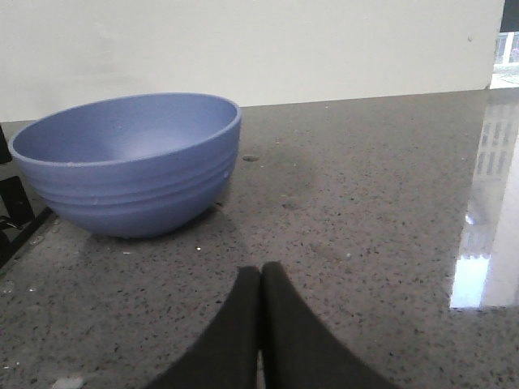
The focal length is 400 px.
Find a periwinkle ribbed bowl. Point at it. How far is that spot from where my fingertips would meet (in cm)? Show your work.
Where the fingertips would meet: at (265, 293), depth ~ 11.7 cm
Periwinkle ribbed bowl: at (130, 162), depth ~ 20.4 cm
Forward = object depth - fingertip depth = 20.4 - 11.7 = 8.7 cm
Right of the fingertips ~ -6.8 cm
Down from the fingertips ~ -4.4 cm
Straight-line distance = sqrt(forward**2 + right**2 + down**2) = sqrt(8.7**2 + (-6.8)**2 + (-4.4)**2) = 11.9 cm
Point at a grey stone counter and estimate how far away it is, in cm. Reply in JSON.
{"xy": [364, 203], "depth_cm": 29.5}
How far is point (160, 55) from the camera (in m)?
0.54
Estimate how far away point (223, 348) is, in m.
0.07
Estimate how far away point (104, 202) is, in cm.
21.7
